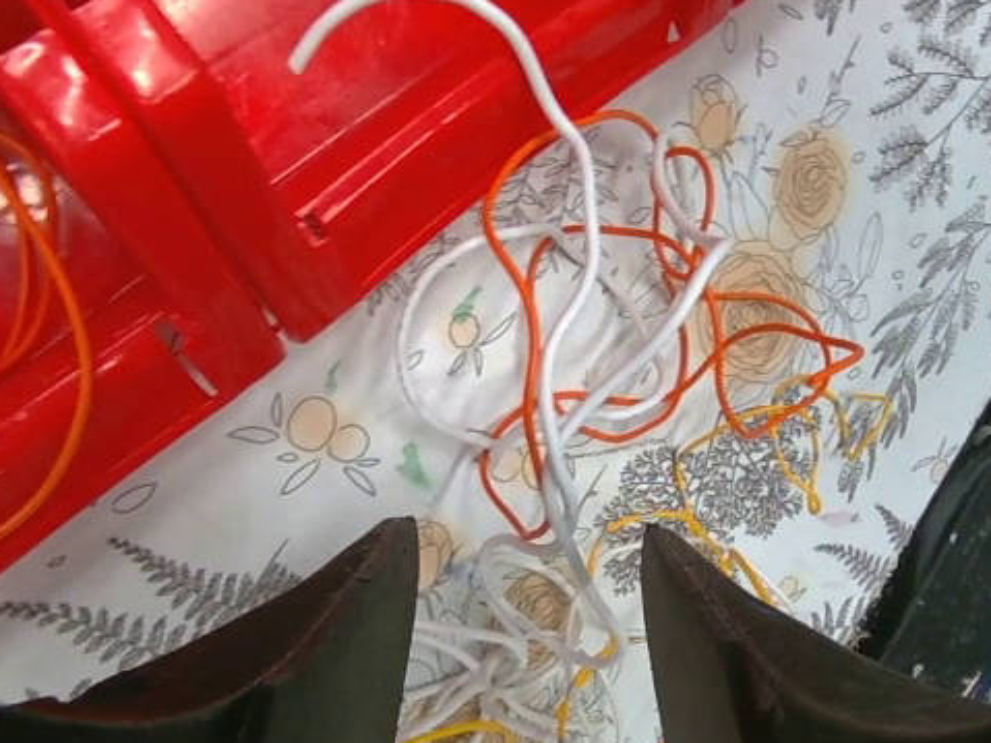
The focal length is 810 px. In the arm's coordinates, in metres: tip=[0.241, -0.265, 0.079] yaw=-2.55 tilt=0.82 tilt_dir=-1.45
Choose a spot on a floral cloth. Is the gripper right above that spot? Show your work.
Floral cloth: pixel (917, 119)
Going straight down, the gripper lands at: (426, 481)
Gap right in the picture: about 0.158 m
Gap up in the picture: about 0.101 m
Picture right, in the arm's axes = (cos(yaw), sin(yaw)) = (cos(-2.55), sin(-2.55)) = (-0.830, -0.558)
Picture up, in the arm's axes = (-sin(yaw), cos(yaw)) = (0.558, -0.830)
Move = gap right * picture right + gap up * picture up = 0.158 * (-0.830, -0.558) + 0.101 * (0.558, -0.830) = (-0.075, -0.172) m
Goal = tip + move = (0.241, -0.265) + (-0.075, -0.172) = (0.166, -0.437) m
Length of the move = sqrt((-0.075)^2 + (-0.172)^2) = 0.188 m
Lined up (within 0.02 m)? 0.188 >= 0.02, so no
